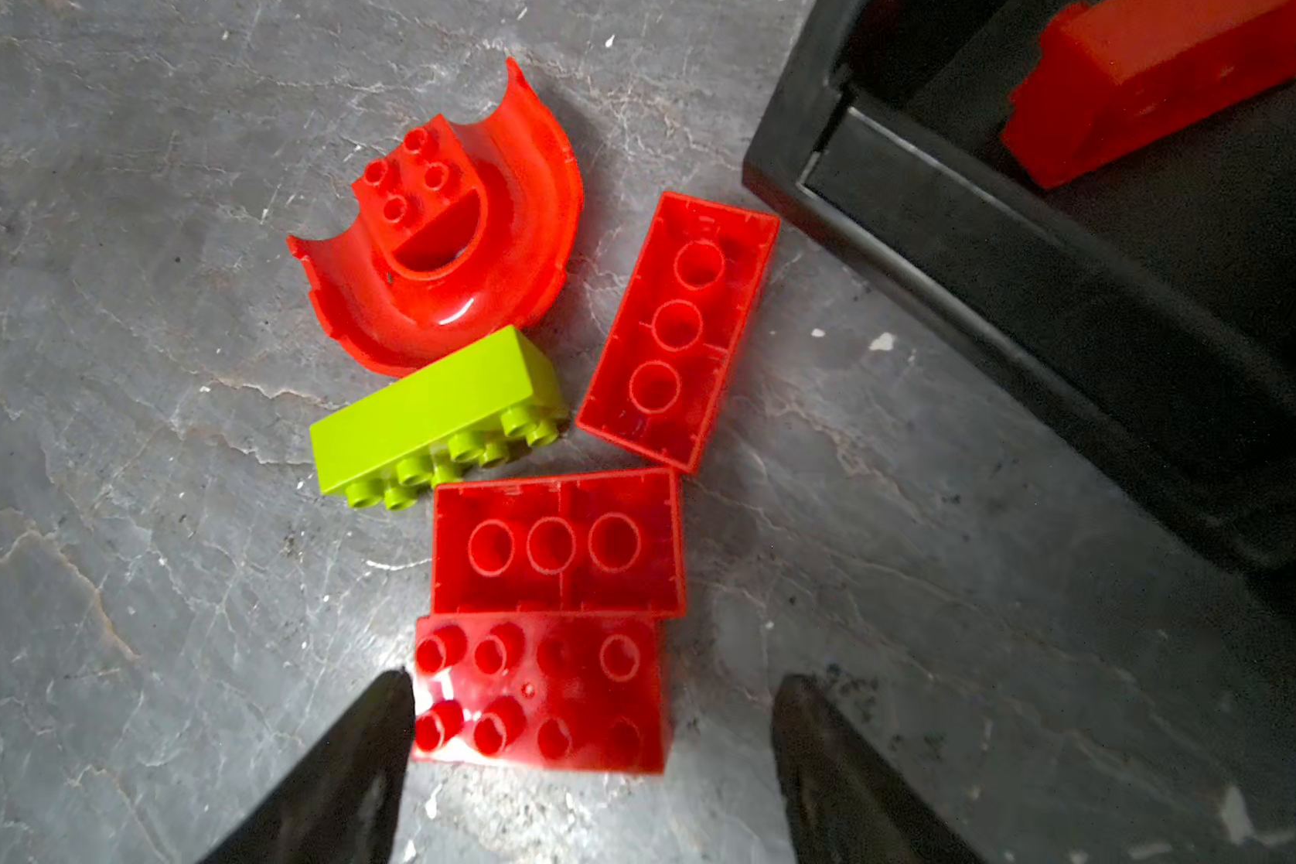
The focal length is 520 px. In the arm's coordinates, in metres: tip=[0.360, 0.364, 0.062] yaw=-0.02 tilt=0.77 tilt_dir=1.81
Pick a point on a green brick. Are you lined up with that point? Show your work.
Green brick: at (443, 421)
Spot straight below the gripper: (616, 668)
Gap right in the picture ≈ -0.042 m
Gap up in the picture ≈ 0.054 m
Picture right, in the arm's axes = (cos(yaw), sin(yaw)) = (cos(-0.02), sin(-0.02)) = (1.000, -0.020)
Picture up, in the arm's axes = (-sin(yaw), cos(yaw)) = (0.020, 1.000)
Move = gap right × picture right + gap up × picture up = -0.042 × (1.000, -0.020) + 0.054 × (0.020, 1.000) = (-0.041, 0.055) m
Goal = tip + move = (0.360, 0.364) + (-0.041, 0.055) = (0.319, 0.419) m
Length of the move = √((-0.041)² + 0.055²) = 0.069 m
Lined up (within 0.02 m)? 0.069 ≥ 0.02, so no
